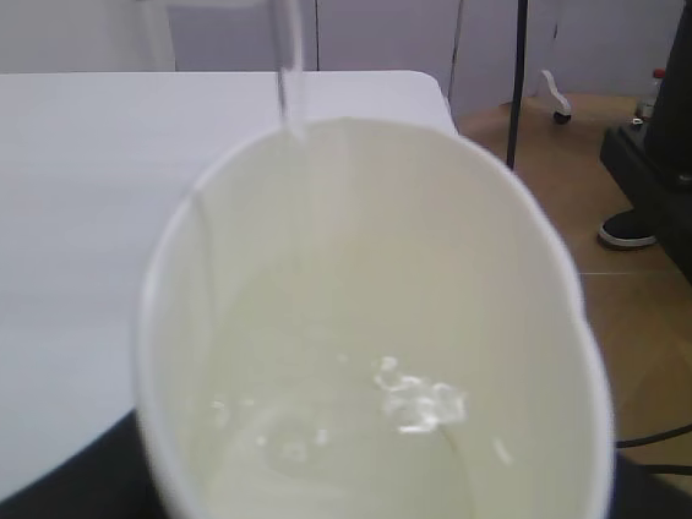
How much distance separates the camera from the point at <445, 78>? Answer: 5.6 ft.
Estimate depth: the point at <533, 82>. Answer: 6.3 ft.
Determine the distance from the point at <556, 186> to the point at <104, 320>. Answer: 5.0 ft.
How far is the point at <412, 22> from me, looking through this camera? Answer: 5.2 ft.
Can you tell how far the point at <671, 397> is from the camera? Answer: 3.6 ft.
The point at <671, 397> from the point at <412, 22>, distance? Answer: 3.6 ft.
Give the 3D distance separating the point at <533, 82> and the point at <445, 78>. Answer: 1.2 ft.
